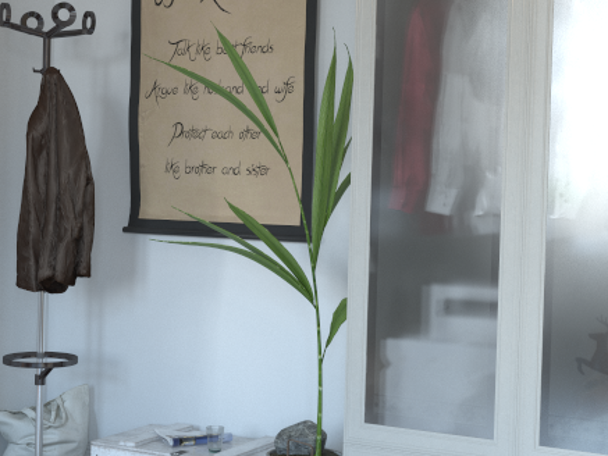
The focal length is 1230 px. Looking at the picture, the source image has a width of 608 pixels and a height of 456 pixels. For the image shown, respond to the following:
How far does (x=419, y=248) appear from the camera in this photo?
20.3 feet

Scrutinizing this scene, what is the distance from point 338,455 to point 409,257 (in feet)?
7.98

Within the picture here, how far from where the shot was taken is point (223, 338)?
4.37m

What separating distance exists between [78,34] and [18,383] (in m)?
1.34

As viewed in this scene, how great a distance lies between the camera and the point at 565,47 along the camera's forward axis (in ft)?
18.7

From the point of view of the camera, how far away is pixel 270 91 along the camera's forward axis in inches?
166

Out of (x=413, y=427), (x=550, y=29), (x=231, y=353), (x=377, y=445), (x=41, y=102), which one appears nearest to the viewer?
(x=550, y=29)

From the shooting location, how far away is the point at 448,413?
5.88 m

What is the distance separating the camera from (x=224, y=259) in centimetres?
436

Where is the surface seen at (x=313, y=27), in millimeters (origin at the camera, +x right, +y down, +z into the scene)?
(32, -676, 4140)

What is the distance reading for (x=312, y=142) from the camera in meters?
4.15

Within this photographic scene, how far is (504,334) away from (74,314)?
2.08 metres

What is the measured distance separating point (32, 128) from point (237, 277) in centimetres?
88

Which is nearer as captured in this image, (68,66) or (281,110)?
(281,110)

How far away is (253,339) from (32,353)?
2.54ft

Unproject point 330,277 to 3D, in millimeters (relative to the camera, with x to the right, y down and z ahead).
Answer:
(89, 167, 4168)

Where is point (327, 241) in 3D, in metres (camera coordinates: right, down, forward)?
(0.08, 0.04, 4.17)

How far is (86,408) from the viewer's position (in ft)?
15.0

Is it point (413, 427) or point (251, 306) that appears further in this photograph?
point (413, 427)

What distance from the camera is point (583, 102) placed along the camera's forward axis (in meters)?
5.57

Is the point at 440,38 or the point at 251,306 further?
the point at 440,38

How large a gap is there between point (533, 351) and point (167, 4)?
2.02 metres

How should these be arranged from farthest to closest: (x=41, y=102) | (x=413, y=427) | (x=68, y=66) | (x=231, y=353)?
(x=413, y=427)
(x=68, y=66)
(x=231, y=353)
(x=41, y=102)
